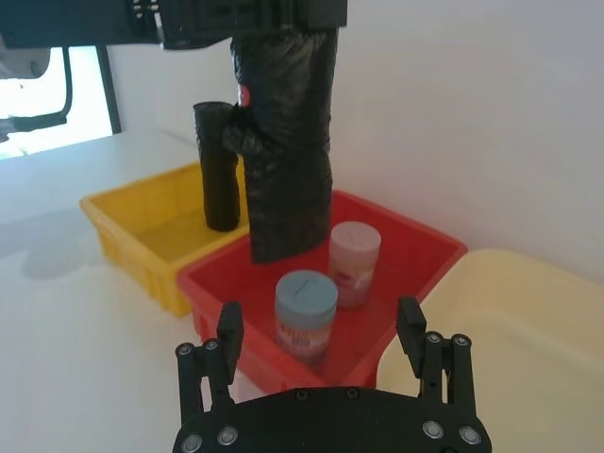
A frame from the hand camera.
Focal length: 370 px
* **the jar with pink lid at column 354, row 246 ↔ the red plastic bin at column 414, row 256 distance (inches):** 4
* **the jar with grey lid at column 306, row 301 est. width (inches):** 2
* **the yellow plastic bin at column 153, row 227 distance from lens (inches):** 19
